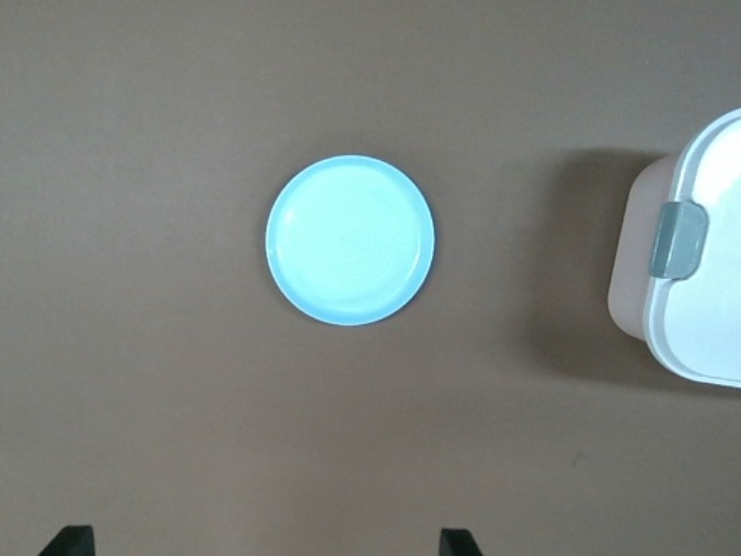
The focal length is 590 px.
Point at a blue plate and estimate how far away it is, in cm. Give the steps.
Location: (350, 237)
Endpoints: (350, 155), (350, 324)
Apparent span = 324 − 155 = 169 px
Physical span ≈ 18.5 cm
Depth = focal length × physical span / apparent span = 590 × 18.5 / 169 = 64.6 cm
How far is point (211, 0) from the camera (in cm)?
62.7
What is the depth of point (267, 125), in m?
0.646
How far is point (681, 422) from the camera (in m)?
0.679
